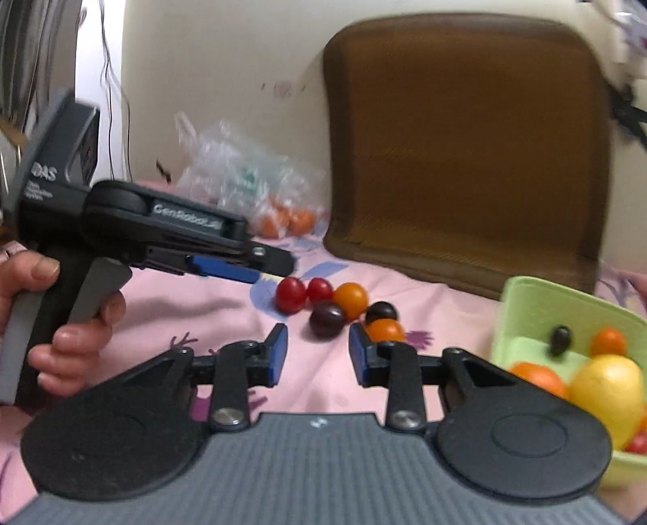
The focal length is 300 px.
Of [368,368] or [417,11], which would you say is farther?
[417,11]

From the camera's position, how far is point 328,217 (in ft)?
1.53

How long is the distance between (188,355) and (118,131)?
2.963ft

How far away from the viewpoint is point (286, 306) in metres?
0.26

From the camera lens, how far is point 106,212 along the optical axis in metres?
0.10

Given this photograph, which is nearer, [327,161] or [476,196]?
[476,196]

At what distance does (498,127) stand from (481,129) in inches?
0.90

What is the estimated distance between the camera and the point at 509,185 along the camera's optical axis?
0.31 meters

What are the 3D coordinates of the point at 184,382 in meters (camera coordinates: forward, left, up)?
(0.071, 0.036, -0.034)

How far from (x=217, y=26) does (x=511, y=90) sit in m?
0.52

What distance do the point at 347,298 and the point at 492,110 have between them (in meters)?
0.28

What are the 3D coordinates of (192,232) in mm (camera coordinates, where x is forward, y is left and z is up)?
(133, 59, 12)

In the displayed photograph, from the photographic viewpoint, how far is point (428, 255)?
0.36 m

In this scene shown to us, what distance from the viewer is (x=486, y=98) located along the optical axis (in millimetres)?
281

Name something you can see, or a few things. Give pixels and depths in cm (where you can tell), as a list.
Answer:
- large yellow round fruit (611, 388)
- dark purple cherry tomato (326, 319): 22.8 cm
- orange cherry tomato (351, 298): 24.2 cm

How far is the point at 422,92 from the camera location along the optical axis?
0.32 metres

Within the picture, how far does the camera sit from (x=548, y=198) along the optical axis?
284mm

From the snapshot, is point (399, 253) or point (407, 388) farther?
point (399, 253)
